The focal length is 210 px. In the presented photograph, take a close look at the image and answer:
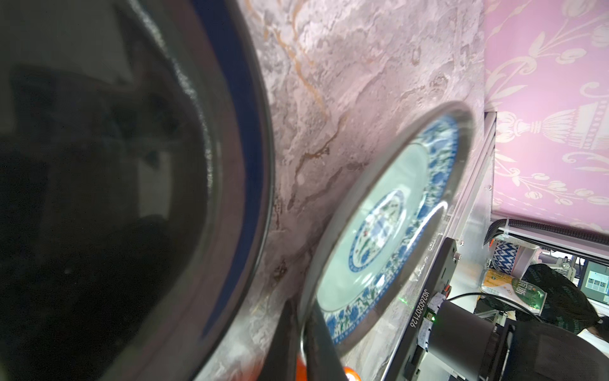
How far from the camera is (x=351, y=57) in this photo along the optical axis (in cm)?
11.0

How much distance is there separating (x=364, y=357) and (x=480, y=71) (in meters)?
0.319

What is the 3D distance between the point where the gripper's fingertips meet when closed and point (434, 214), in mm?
122

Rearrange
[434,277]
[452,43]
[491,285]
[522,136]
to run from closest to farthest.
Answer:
[452,43] < [434,277] < [522,136] < [491,285]

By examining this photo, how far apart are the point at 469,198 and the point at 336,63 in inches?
13.51

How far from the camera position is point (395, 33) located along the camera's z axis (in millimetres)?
130

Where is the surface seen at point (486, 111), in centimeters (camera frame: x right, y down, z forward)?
(30.8, -11.9, 35.6)

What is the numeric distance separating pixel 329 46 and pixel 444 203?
131 millimetres

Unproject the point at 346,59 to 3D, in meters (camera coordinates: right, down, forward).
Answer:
(0.022, -0.060, 0.107)

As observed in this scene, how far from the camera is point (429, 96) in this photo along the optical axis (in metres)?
0.176

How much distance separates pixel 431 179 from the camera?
0.473 feet

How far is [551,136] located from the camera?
331 millimetres

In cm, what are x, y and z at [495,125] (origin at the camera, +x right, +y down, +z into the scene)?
(33.3, -9.9, 36.6)

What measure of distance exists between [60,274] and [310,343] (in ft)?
0.229

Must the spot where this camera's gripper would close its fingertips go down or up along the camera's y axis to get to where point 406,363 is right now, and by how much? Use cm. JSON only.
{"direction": "down", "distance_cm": 14.0}

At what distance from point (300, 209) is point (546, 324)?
28.4cm

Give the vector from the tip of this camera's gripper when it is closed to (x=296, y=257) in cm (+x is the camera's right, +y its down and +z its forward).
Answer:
(-0.3, -1.7, 1.5)

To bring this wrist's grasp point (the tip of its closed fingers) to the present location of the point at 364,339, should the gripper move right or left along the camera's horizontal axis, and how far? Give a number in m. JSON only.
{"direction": "right", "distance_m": 0.053}

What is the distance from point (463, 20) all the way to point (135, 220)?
0.276 m

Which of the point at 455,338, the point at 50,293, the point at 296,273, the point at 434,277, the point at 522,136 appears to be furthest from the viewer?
the point at 522,136

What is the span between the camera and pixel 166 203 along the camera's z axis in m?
0.063

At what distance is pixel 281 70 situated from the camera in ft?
0.280

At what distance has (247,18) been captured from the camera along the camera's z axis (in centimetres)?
7.3

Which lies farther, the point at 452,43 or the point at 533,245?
the point at 533,245

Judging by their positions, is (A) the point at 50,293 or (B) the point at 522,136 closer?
(A) the point at 50,293

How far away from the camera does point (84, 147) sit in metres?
0.050

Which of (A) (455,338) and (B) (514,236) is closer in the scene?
(A) (455,338)
